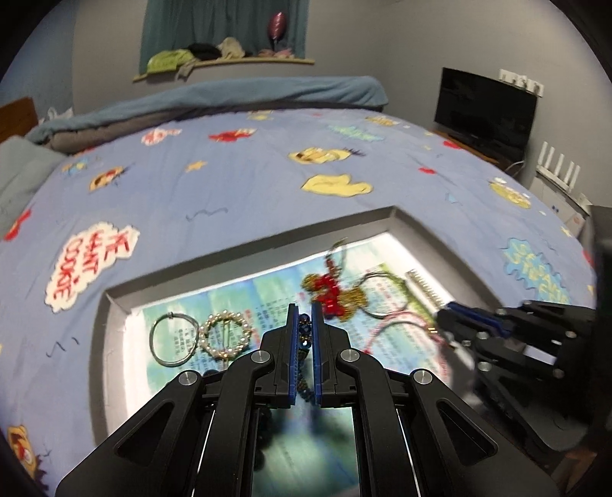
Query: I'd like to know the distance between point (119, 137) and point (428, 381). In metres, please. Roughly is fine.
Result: 1.09 m.
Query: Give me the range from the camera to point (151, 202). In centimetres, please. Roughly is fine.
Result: 30 cm.
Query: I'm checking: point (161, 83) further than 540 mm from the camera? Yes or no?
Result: Yes.
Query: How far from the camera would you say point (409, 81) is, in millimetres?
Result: 1454 mm.
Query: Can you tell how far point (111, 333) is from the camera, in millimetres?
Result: 133 mm.
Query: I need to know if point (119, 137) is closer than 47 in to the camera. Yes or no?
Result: Yes.
